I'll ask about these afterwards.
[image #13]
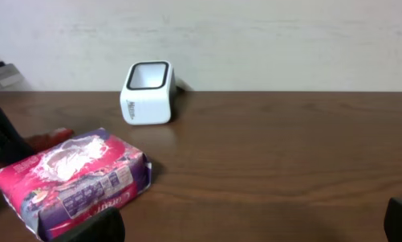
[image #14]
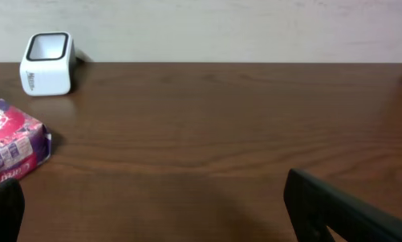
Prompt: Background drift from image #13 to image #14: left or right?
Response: Left

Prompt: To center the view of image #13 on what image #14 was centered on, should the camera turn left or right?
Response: Right

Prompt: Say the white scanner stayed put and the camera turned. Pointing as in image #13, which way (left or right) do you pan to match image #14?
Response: Right

